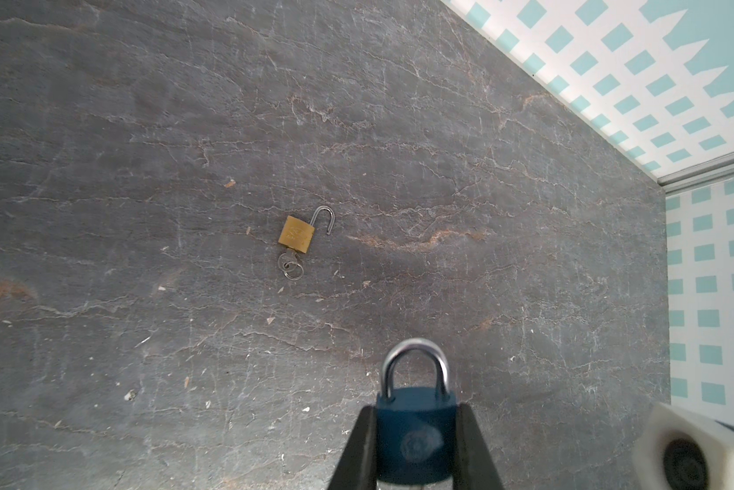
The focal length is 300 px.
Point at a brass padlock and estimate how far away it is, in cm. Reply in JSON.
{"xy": [298, 232], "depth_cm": 25.8}
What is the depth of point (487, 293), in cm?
35.8
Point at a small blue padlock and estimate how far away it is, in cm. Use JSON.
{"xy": [415, 412], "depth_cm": 8.3}
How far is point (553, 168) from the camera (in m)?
0.456
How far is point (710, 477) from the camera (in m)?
0.093
